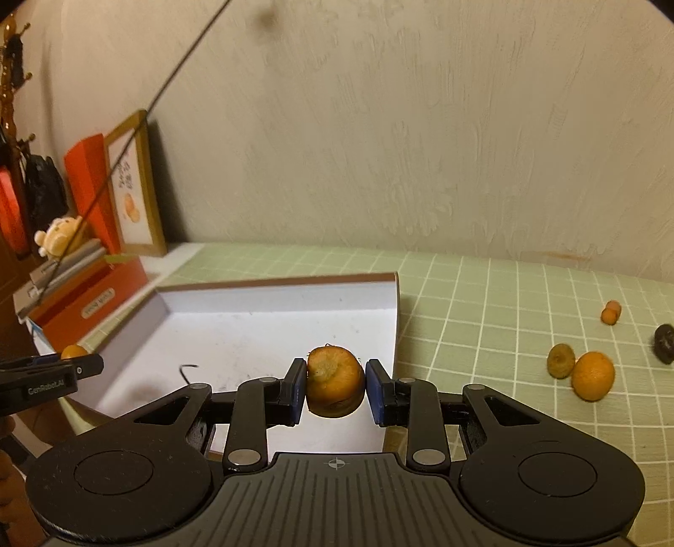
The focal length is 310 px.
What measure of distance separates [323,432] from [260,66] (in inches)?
20.07

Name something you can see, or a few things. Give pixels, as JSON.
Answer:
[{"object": "kumquat", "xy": [73, 350]}]

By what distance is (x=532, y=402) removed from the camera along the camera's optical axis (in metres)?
0.203

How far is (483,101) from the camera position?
1.010ft

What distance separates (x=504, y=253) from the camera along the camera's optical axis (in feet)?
1.318

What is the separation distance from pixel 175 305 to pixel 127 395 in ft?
0.509

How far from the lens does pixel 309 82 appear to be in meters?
0.390

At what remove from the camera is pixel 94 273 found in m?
0.547

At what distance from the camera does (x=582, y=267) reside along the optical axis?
0.347 metres

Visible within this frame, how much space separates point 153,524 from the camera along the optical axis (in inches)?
1.33

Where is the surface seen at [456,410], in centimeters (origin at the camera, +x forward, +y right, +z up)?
(8.4, 3.6, -3.6)

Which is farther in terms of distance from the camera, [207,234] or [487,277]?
[207,234]

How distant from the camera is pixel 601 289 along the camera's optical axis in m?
0.287

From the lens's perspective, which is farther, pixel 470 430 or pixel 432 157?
pixel 432 157

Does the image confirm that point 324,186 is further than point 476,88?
Yes

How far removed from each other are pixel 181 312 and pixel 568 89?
588 millimetres

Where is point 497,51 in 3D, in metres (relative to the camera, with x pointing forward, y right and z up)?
(0.261, 0.194, 0.289)

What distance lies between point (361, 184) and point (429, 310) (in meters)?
0.225
